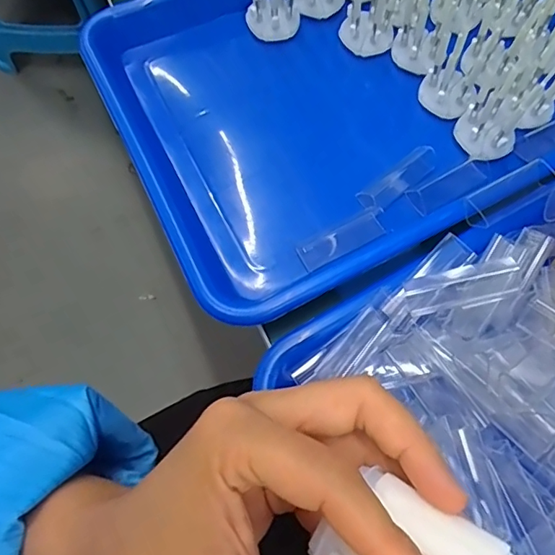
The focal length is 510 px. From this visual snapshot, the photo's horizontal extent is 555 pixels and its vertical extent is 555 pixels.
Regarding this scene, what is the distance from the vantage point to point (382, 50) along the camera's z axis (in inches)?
13.72

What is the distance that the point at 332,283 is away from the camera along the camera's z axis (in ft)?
0.884

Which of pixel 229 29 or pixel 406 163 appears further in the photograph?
pixel 229 29

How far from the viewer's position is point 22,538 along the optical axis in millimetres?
212

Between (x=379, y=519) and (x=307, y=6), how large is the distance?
1.103 feet

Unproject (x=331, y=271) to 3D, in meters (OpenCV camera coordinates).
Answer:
(0.030, -0.004, 0.273)

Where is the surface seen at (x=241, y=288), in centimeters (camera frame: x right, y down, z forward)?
(-2.0, 0.5, 29.9)

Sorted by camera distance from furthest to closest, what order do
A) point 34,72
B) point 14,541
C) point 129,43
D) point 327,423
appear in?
point 34,72
point 129,43
point 14,541
point 327,423

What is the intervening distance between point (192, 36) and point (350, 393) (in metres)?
0.299

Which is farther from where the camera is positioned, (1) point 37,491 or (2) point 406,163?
(2) point 406,163

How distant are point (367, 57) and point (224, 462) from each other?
0.972 ft

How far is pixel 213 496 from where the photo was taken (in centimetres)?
16.8

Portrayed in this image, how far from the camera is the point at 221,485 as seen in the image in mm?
168

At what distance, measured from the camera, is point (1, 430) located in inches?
9.38

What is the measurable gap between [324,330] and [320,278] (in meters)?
0.028

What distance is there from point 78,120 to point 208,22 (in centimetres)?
123.1

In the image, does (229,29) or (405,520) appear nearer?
(405,520)

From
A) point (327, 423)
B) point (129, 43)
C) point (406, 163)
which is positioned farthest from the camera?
point (129, 43)

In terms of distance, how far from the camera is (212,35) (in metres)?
0.368

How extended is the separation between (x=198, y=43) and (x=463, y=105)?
19.7cm

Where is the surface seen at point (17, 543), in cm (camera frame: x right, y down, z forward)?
(-9.6, 9.9, 21.0)

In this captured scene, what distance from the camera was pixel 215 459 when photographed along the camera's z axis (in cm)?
16.8

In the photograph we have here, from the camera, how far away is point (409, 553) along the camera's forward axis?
0.511 ft
